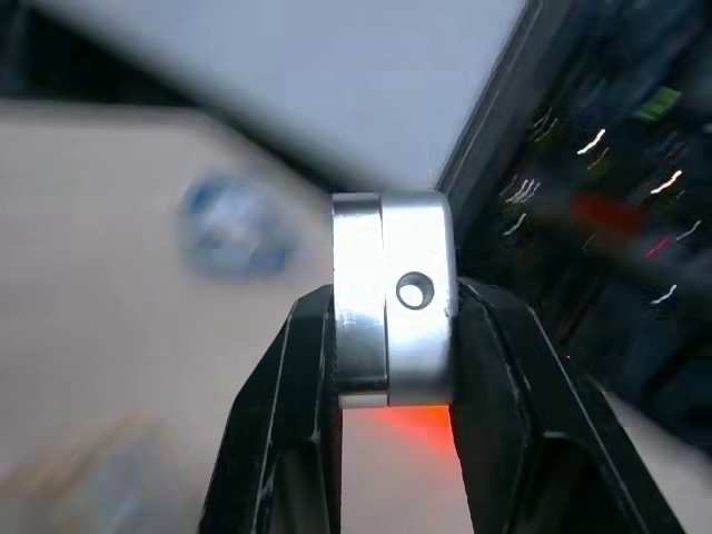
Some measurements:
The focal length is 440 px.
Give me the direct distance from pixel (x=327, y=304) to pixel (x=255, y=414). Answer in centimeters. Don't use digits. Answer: three centimetres
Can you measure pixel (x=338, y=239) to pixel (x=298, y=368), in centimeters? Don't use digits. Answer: three centimetres
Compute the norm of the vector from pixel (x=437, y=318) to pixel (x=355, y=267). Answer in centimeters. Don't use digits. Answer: two centimetres
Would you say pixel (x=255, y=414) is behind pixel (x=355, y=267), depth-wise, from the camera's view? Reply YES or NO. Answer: NO
